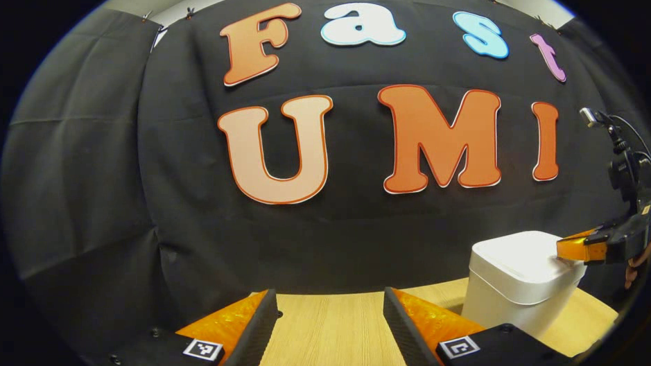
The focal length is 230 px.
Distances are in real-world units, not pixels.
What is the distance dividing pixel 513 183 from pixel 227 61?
2.954 feet

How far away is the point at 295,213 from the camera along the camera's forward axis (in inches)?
21.54

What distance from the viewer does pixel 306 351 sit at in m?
0.338

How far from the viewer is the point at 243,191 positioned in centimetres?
55.5

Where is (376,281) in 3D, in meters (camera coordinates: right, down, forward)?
(0.147, 0.316, 0.559)

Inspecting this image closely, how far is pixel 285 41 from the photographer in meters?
0.475

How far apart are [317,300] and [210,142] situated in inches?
23.84

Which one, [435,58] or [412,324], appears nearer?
[412,324]

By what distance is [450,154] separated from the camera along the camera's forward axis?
0.471m

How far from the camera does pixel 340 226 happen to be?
54.0 cm

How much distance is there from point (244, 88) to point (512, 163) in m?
0.757

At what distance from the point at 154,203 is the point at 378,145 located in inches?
24.34

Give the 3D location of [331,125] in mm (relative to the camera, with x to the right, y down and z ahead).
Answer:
(14, -153, 499)

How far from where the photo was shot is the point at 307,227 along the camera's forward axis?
0.549 metres

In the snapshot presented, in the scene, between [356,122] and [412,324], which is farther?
[356,122]

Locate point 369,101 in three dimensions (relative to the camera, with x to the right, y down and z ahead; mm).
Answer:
(102, -215, 475)

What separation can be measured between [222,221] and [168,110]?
414mm

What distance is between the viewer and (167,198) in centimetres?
50.5

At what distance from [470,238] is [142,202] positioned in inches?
36.38

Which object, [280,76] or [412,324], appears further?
[280,76]

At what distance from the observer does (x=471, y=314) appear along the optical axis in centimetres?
25.5
